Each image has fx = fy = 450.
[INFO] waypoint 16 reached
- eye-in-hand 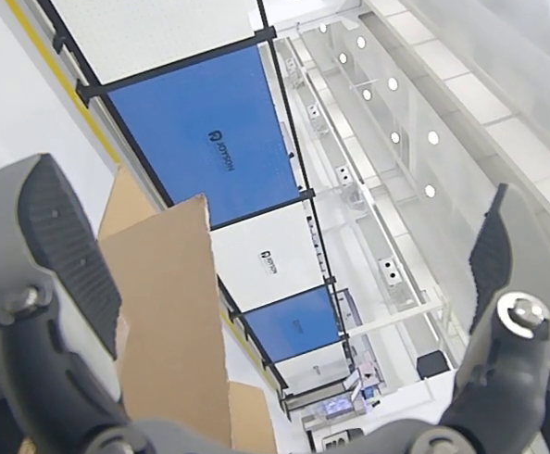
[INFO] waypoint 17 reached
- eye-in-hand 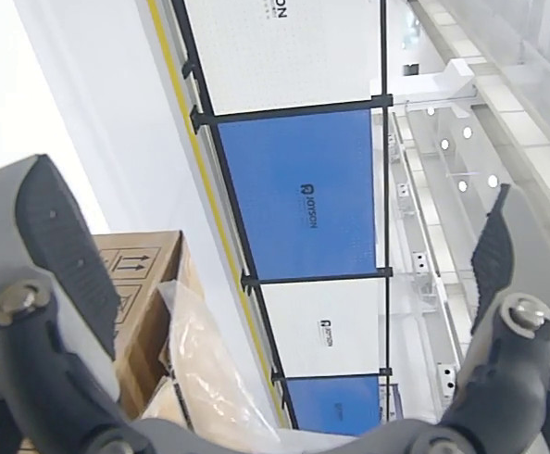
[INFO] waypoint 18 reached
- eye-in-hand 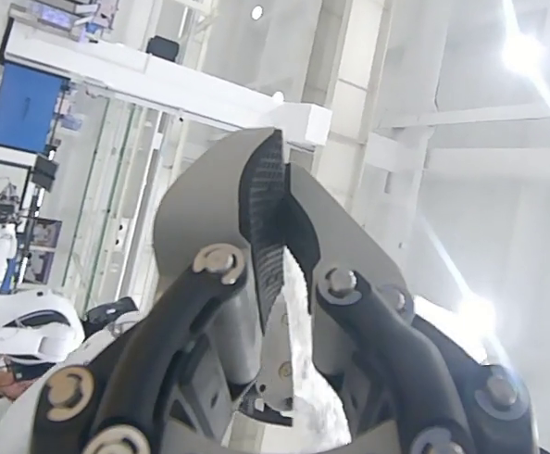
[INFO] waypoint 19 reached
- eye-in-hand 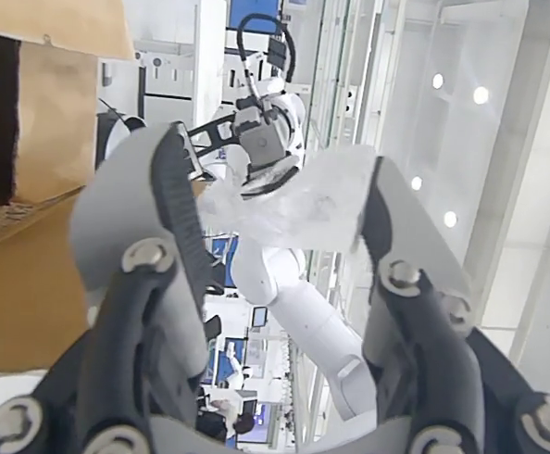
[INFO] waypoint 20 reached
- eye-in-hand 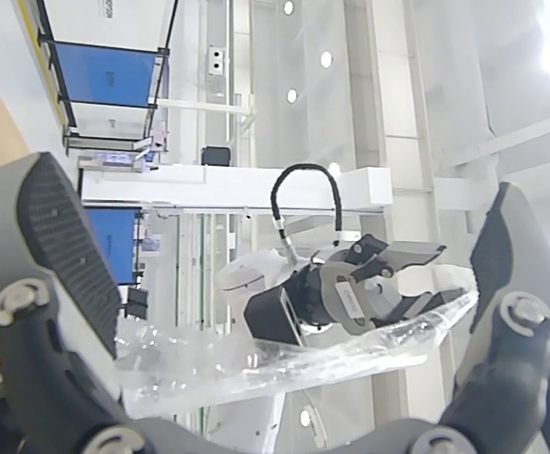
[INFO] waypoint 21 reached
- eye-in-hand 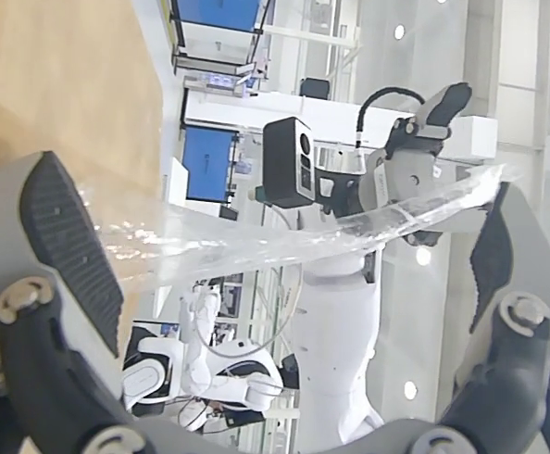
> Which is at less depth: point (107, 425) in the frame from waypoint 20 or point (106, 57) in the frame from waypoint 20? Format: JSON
{"estimate": "point (107, 425) in the frame from waypoint 20"}
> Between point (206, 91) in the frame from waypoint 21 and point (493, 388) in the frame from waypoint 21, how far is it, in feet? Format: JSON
{"estimate_ft": 22.4}
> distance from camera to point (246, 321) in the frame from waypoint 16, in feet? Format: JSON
{"estimate_ft": 16.6}
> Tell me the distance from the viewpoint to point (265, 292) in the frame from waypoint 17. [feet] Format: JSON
{"estimate_ft": 11.9}
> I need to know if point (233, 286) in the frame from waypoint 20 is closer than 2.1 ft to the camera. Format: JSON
{"estimate": true}
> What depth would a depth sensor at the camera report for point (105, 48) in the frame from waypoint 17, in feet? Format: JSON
{"estimate_ft": 5.4}
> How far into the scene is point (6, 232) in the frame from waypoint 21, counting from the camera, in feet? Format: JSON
{"estimate_ft": 0.3}
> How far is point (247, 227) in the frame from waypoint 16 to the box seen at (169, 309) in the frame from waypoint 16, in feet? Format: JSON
{"estimate_ft": 11.3}
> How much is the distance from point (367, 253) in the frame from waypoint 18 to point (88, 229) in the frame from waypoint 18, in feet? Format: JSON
{"estimate_ft": 25.5}
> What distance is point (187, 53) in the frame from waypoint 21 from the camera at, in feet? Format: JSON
{"estimate_ft": 18.2}
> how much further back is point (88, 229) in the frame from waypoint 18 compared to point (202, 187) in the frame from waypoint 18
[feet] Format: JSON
{"estimate_ft": 23.4}
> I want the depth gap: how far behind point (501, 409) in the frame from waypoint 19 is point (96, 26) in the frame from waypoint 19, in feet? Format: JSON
{"estimate_ft": 0.8}
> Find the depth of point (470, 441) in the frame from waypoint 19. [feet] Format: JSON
{"estimate_ft": 0.2}
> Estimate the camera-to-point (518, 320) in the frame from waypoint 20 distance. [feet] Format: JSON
{"estimate_ft": 0.3}
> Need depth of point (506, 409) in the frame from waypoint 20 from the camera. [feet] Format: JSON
{"estimate_ft": 0.2}
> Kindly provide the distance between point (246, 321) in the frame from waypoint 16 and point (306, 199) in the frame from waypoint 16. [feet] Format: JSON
{"estimate_ft": 6.4}
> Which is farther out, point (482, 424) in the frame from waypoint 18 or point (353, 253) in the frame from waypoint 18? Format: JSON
{"estimate": "point (353, 253) in the frame from waypoint 18"}
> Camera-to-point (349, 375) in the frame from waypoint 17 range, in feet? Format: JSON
{"estimate_ft": 14.3}
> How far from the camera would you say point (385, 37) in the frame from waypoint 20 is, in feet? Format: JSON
{"estimate_ft": 18.8}
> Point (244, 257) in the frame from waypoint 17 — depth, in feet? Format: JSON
{"estimate_ft": 11.0}
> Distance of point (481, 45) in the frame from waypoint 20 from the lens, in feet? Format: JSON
{"estimate_ft": 16.4}
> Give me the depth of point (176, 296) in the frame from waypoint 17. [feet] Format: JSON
{"estimate_ft": 1.0}
